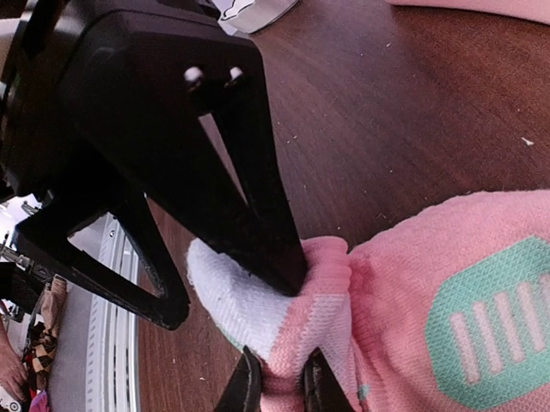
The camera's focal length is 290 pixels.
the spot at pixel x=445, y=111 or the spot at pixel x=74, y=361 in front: the spot at pixel x=445, y=111
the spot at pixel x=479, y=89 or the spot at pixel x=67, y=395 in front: the spot at pixel x=479, y=89
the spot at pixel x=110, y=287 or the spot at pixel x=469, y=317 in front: the spot at pixel x=469, y=317
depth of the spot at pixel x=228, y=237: 6.5 cm
